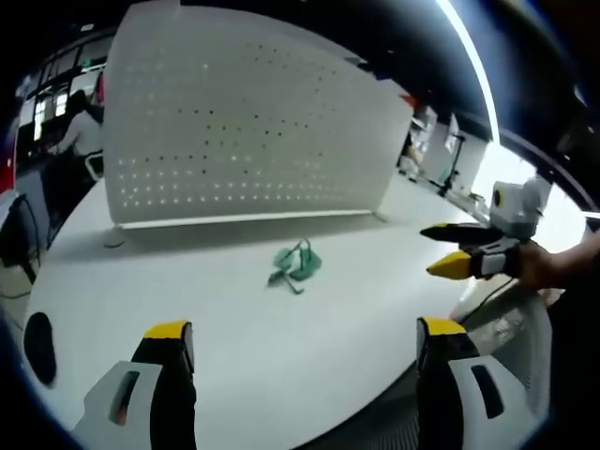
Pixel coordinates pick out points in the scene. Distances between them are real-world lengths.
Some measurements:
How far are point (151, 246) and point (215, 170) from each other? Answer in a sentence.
The distance separating point (151, 246) and point (215, 170) is roughly 17.2 cm.
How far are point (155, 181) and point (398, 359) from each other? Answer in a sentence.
The distance separating point (155, 181) and point (398, 359) is roughly 45.5 cm.
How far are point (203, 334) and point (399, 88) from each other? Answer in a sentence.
The distance separating point (203, 334) and point (399, 88) is roughly 465.7 cm.
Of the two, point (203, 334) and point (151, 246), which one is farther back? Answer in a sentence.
Of point (203, 334) and point (151, 246), the more distant from the viewpoint is point (151, 246).
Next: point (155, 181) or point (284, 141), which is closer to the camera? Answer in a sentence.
When point (155, 181) and point (284, 141) are compared by distance to the camera, the closer is point (155, 181).
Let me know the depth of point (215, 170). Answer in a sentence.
Looking through the camera, point (215, 170) is about 31.3 cm away.
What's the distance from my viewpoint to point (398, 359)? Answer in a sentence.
In this image, the depth of point (398, 359) is roughly 19.8 cm.
